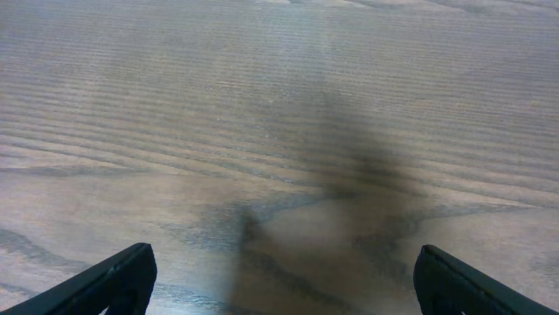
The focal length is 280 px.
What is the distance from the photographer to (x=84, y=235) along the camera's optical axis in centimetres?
17.9

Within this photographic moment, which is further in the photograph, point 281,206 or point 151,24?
point 151,24

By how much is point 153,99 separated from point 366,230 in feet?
0.605

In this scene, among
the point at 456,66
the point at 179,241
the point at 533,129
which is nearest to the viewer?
the point at 179,241

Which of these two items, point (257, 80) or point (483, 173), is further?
point (257, 80)

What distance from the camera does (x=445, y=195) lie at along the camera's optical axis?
182 mm

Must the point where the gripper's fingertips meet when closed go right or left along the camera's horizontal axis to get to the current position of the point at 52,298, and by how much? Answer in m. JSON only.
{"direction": "left", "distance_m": 0.047}

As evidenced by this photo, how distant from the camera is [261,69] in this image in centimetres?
23.2

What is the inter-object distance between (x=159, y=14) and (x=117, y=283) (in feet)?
0.860

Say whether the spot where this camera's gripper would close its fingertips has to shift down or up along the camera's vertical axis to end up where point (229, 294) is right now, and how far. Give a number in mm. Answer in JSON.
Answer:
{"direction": "down", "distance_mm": 44}

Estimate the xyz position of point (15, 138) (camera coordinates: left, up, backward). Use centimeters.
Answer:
(20.1, 1.5, -21.1)

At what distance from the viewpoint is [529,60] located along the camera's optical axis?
8.96 inches

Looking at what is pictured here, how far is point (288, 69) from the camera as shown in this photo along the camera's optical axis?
23.1cm

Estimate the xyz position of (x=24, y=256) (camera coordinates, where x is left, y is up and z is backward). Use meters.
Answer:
(0.160, -0.061, -0.174)

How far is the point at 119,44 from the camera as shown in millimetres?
249

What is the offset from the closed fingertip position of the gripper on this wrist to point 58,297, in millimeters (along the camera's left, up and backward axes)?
(46, 4, 36)

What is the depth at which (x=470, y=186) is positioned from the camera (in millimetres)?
184

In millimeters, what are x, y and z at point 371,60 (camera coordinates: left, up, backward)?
(-74, 80, -232)

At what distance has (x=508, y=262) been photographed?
0.539ft

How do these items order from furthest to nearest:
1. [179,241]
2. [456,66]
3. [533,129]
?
[456,66]
[533,129]
[179,241]

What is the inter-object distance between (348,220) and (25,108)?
0.261 metres

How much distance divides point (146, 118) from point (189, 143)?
1.69 inches

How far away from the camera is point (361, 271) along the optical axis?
0.165 m

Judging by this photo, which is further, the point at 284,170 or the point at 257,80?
the point at 257,80

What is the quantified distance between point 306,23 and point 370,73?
7.7 centimetres

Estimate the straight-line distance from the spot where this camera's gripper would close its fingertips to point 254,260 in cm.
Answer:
8.1

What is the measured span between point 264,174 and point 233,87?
79mm
